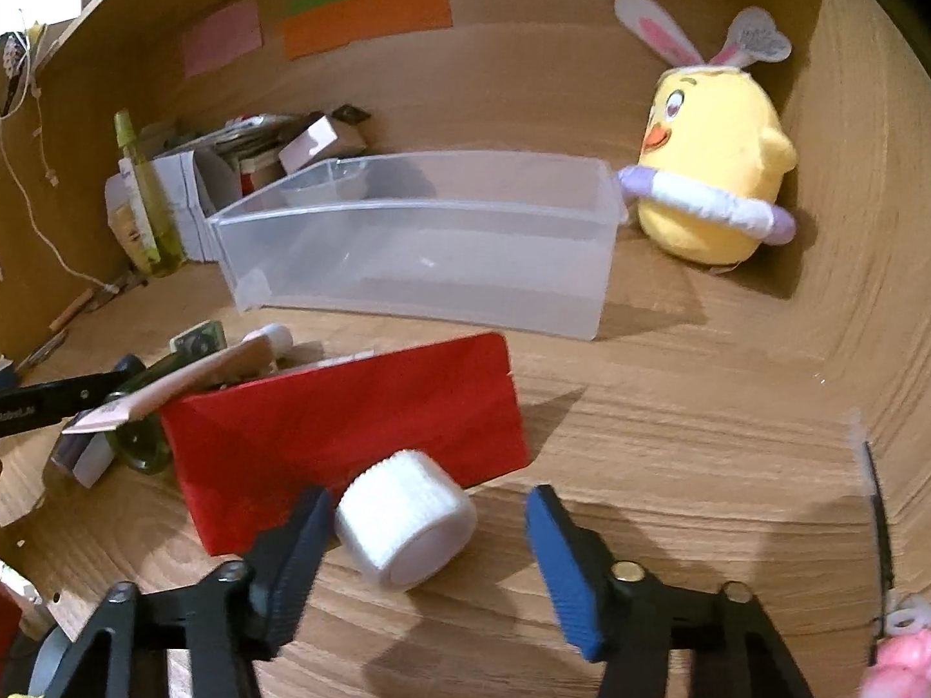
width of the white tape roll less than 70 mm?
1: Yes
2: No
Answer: 1
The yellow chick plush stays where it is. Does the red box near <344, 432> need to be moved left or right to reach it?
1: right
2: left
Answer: 1
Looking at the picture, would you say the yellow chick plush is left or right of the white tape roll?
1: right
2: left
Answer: 1
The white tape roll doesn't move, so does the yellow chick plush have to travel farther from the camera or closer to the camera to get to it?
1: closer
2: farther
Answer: 1
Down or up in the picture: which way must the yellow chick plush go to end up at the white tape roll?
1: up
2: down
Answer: 2
